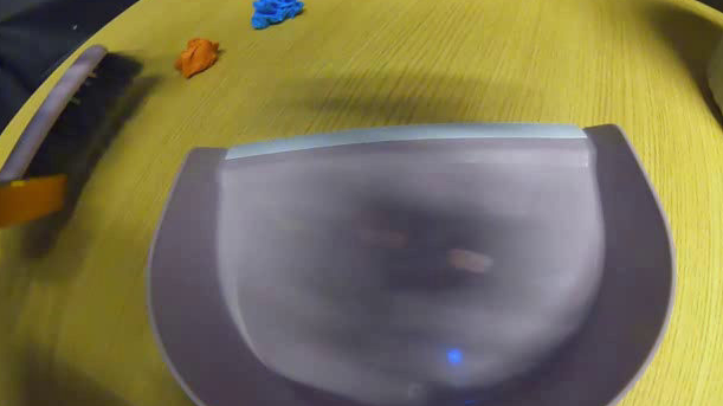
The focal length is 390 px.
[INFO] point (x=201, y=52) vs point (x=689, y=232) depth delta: 5 inches.
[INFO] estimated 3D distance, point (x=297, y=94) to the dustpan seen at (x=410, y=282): 7 inches.
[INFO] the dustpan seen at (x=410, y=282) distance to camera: 6 inches.
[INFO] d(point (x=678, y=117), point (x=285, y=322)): 11 inches.
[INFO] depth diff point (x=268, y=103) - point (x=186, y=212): 4 inches.
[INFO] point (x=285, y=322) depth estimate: 6 inches.
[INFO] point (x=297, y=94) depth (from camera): 10 inches.
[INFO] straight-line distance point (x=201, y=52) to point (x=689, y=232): 14 inches.
